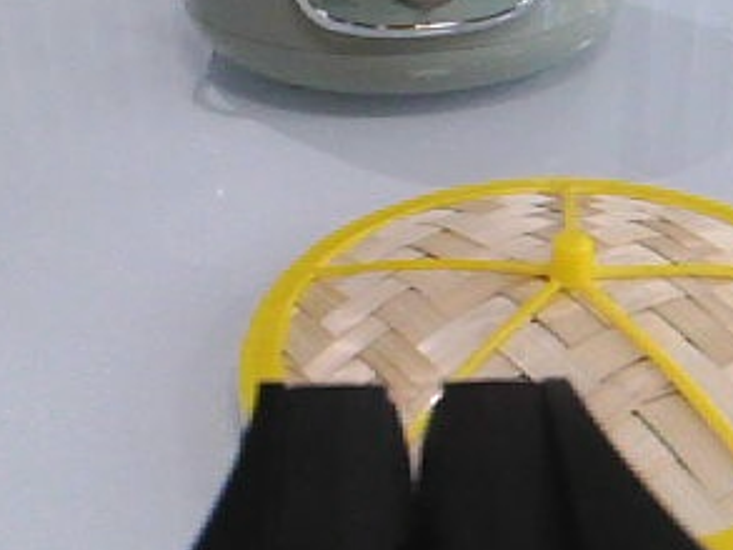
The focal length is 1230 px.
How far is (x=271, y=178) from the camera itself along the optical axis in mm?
559

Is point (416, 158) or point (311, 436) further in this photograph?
point (416, 158)

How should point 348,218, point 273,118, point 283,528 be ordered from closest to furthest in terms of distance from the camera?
point 283,528 < point 348,218 < point 273,118

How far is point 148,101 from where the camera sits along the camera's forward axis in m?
0.639

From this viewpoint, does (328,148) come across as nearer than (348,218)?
No

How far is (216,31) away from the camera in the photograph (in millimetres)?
618

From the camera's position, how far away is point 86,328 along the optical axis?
1.527 feet

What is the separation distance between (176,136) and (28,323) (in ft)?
0.526

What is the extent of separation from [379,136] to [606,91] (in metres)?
0.125

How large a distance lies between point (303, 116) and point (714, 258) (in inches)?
10.06

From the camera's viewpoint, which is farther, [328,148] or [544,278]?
[328,148]

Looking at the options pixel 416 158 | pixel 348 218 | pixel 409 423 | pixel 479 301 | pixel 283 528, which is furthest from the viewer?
pixel 416 158

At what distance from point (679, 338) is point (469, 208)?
0.119 meters

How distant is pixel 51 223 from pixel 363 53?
0.163 metres

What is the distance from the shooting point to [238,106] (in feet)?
2.068

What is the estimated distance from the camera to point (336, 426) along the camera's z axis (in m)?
0.108

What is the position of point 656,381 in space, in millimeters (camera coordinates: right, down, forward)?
(85, 31, 363)

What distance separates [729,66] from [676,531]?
1.949ft

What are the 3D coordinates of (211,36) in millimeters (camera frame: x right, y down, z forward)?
(-80, -122, 626)

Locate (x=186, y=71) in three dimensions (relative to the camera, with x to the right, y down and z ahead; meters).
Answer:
(-0.099, -0.112, 0.673)

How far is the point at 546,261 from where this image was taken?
410 millimetres

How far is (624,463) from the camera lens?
0.331ft

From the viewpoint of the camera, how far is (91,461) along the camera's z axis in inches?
15.85
